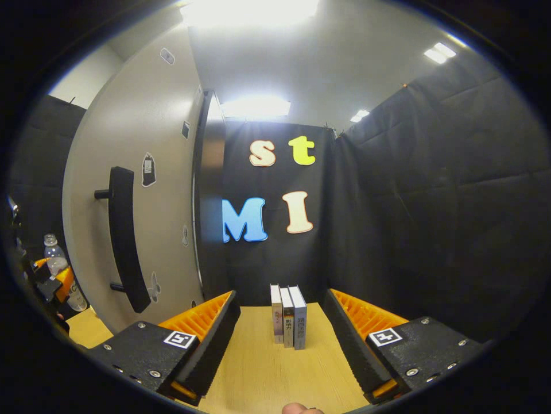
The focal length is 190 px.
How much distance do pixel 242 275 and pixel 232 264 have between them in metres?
0.074

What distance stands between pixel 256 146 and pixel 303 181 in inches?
13.92

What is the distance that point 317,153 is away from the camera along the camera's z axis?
41.74 inches

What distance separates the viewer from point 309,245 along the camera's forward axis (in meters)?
0.857

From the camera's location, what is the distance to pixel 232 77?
1652 mm

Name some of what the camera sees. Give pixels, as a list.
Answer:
- table (257,374)
- bottle (57,264)

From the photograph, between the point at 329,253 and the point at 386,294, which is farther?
the point at 329,253

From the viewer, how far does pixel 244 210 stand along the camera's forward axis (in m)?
0.888

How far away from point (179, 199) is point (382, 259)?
70.9cm

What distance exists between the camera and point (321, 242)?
0.862m

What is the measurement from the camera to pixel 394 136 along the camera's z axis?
1.852ft

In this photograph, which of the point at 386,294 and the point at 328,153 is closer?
the point at 386,294

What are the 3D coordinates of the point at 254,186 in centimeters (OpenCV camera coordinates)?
(-10.7, -12.2, 93.3)

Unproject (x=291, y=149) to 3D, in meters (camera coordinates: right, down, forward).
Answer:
(0.095, -0.388, 1.041)

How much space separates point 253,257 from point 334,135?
3.316 feet

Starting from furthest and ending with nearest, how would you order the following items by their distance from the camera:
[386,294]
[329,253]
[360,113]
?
1. [360,113]
2. [329,253]
3. [386,294]

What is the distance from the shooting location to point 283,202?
0.934m

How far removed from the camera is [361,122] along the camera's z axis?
31.07 inches
